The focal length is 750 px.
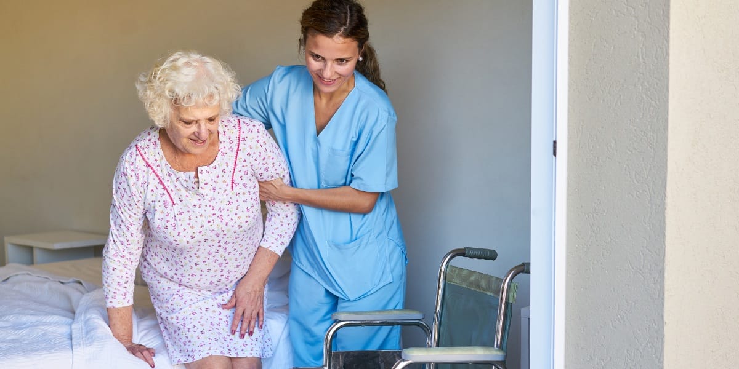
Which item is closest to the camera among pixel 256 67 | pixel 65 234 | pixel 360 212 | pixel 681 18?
pixel 681 18

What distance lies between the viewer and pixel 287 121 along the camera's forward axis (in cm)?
242

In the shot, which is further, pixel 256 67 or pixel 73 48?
pixel 73 48

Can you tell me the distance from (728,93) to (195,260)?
4.87ft

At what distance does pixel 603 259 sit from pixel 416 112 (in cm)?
169

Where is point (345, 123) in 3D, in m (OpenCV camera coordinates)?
(-0.08, -0.20, 2.39)

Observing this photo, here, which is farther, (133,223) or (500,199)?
(500,199)

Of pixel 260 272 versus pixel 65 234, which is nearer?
pixel 260 272

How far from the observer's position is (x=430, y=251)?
10.1 ft

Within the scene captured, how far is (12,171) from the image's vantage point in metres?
5.38

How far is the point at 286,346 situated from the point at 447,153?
1.01m

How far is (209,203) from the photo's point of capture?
214 centimetres

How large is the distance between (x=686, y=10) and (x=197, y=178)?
1342 mm

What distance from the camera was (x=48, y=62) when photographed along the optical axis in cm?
503

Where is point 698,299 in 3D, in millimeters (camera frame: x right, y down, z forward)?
(634, 223, 1450)

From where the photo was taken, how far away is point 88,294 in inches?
103

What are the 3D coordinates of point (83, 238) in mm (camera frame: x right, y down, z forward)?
(-1675, 319, 4402)

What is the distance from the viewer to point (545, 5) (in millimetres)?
1537

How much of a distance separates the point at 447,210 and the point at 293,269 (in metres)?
0.77

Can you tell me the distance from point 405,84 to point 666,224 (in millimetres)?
1875

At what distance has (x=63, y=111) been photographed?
16.2 feet

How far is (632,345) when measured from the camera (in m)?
1.41

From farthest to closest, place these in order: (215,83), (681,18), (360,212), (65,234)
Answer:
1. (65,234)
2. (360,212)
3. (215,83)
4. (681,18)
